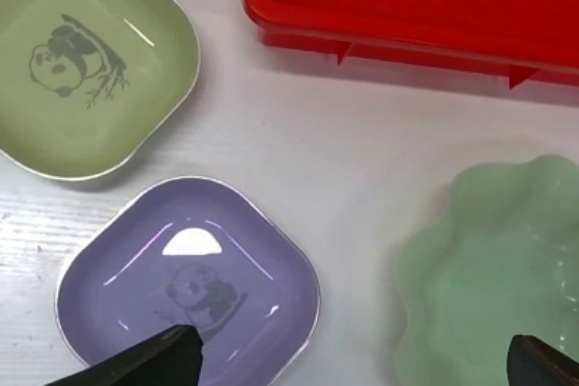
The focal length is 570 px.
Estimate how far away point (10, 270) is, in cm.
36.2
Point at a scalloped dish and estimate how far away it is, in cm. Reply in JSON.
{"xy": [530, 239], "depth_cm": 47.1}
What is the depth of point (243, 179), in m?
0.408
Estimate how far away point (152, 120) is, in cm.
37.5
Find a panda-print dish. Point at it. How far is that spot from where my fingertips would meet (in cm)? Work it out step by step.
Where the fingertips would meet: at (350, 341), depth ≈ 14.9 cm
Panda-print dish: at (191, 257), depth ≈ 39.3 cm
Ahead = object depth − fingertip depth = 39.3 − 14.9 = 24.4 cm
Right of the fingertips ≈ -12.0 cm
Down from the fingertips ≈ -3.1 cm
Total distance = √(ahead² + right² + down²) = √(24.4² + (-12.0)² + (-3.1)²) = 27.4 cm
